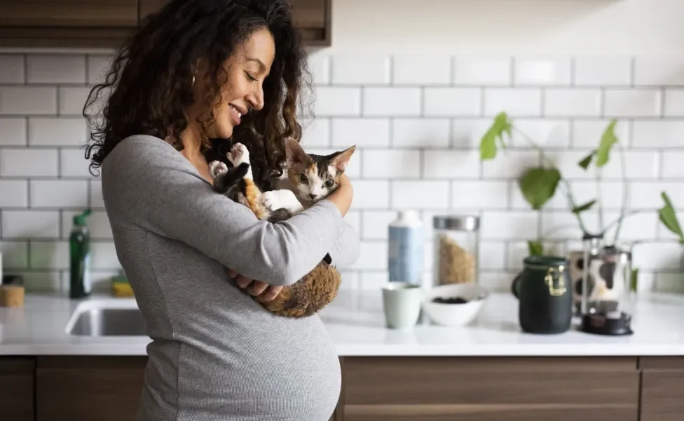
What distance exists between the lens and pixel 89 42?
1.92 m

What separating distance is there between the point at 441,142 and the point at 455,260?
0.42 metres

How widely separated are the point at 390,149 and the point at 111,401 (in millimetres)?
1123

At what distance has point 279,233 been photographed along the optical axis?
3.74 ft

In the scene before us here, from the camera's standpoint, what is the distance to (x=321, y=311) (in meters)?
2.05

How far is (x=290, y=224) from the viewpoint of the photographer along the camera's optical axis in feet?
3.84

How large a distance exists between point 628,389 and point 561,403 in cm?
17

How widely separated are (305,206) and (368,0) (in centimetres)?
102

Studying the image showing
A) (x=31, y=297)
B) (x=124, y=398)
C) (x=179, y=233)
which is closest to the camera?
(x=179, y=233)

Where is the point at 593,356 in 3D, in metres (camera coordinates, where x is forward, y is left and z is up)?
(1.78, -0.62, -0.36)

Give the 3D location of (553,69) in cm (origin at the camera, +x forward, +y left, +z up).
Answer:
(230, -68, 45)

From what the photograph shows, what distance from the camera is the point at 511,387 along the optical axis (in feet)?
5.80

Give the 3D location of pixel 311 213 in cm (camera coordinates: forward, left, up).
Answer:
(123, 5, -1)

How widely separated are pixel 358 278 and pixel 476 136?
596 millimetres

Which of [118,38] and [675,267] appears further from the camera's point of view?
[675,267]

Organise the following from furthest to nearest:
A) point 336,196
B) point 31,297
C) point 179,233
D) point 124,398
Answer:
point 31,297 → point 124,398 → point 336,196 → point 179,233

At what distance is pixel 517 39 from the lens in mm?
2301

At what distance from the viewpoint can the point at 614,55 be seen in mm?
2311

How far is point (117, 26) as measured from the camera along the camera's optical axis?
1925mm

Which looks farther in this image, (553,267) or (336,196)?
(553,267)

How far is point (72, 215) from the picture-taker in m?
2.29

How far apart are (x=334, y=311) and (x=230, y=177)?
3.22 ft

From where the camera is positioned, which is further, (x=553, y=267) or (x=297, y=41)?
(x=553, y=267)
